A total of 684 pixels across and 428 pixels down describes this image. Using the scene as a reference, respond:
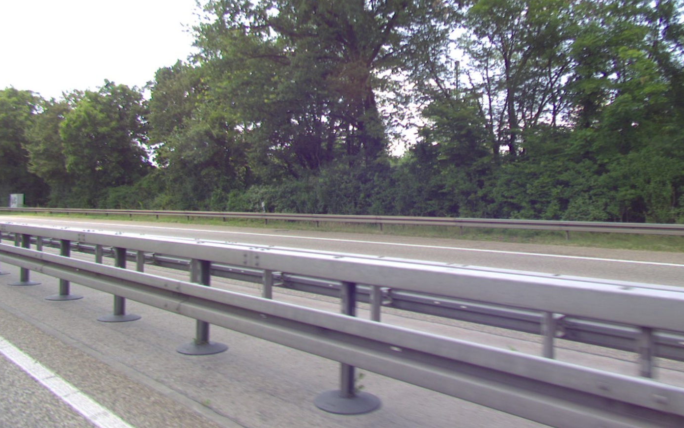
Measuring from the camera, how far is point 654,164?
1589 cm

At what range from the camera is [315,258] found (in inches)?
581

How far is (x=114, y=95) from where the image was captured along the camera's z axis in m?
46.5

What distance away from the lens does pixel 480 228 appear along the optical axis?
17.8 m

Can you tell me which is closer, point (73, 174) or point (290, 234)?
point (290, 234)

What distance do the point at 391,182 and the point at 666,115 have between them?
507 inches

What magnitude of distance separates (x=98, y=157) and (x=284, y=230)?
2738 cm

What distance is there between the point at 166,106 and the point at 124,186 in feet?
46.8

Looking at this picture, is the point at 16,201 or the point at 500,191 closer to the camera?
the point at 500,191

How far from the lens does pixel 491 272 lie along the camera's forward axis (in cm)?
1111

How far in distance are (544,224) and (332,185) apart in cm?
1299

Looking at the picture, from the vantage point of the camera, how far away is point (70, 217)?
46.7 meters

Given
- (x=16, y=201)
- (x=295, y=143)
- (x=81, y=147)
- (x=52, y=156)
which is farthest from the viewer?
(x=16, y=201)

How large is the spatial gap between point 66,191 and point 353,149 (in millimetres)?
32493

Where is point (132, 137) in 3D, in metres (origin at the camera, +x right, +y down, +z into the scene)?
(-18.74, -6.72, 45.04)

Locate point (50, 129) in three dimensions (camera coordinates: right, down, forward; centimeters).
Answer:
(-3023, -857, 5260)

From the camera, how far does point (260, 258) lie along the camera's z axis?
15.0 meters

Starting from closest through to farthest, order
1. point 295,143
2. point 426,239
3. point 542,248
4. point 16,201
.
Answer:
point 542,248 → point 426,239 → point 295,143 → point 16,201

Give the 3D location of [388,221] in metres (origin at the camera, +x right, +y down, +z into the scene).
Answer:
(2.37, 0.35, 24.46)

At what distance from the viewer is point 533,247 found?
15.9m

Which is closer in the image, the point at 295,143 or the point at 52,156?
the point at 295,143

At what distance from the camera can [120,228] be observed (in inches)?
1303

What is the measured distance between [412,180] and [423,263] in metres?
10.7
